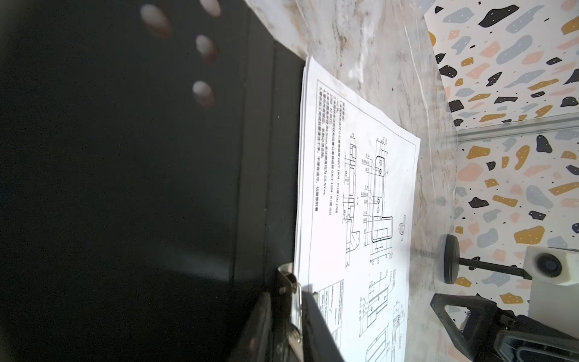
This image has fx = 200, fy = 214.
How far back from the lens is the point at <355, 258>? About 15.3 cm.
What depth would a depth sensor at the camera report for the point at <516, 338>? About 15.8 cm.
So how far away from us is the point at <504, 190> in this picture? About 57.7 cm.
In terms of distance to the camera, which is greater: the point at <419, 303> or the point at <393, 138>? The point at <419, 303>.
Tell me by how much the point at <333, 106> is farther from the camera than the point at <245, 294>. About 4.8 cm.
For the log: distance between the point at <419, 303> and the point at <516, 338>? About 16.2 cm.
